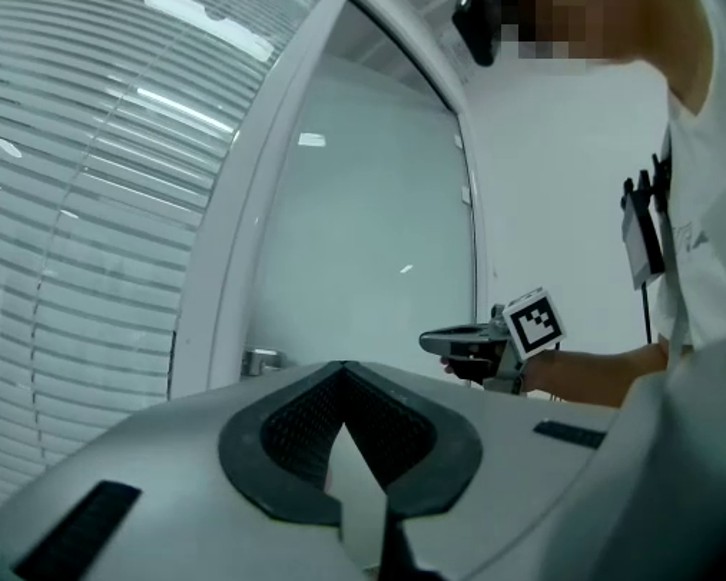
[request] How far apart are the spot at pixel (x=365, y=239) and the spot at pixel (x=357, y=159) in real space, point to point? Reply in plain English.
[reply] The direct distance between the spot at pixel (x=365, y=239) and the spot at pixel (x=357, y=159) works out to 7.3 inches.
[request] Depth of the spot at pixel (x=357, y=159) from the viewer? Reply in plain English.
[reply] The camera is separated from the spot at pixel (x=357, y=159) by 16.6 inches.
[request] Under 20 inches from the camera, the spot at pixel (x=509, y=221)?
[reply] no
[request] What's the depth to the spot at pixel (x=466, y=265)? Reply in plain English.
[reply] The picture puts the spot at pixel (x=466, y=265) at a depth of 33.3 inches.
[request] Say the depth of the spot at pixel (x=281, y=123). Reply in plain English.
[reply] The camera sees the spot at pixel (x=281, y=123) at a depth of 9.2 inches.
